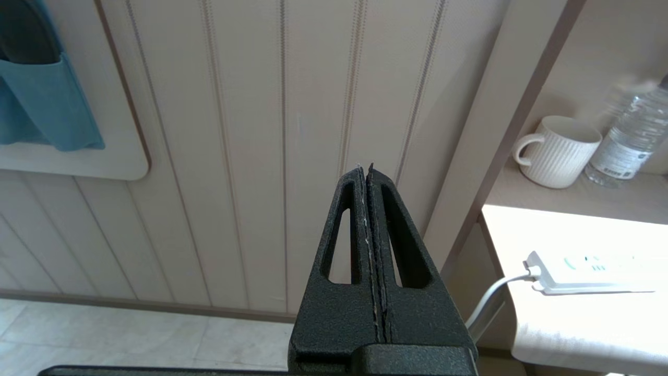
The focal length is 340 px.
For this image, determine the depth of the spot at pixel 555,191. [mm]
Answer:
553
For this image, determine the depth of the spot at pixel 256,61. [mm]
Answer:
570
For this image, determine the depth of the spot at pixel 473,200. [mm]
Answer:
497
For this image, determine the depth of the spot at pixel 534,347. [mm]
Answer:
381
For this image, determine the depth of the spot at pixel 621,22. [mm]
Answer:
481
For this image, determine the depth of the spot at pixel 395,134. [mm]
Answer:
642
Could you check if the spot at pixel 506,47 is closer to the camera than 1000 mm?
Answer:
Yes.
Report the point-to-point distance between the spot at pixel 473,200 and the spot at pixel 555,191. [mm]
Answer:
169
